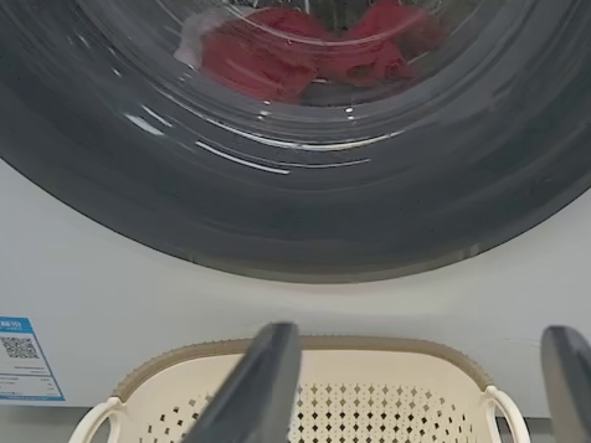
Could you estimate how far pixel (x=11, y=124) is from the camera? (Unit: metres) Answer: About 0.404 metres.
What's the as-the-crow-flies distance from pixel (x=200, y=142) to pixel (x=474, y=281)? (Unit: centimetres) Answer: ~22.3 centimetres
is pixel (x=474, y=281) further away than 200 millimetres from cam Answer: yes
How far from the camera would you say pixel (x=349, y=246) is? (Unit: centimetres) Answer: It's 40.5 centimetres away.
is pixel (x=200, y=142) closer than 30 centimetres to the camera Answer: no
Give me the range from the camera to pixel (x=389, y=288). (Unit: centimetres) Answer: Roughly 47.2 centimetres from the viewpoint.
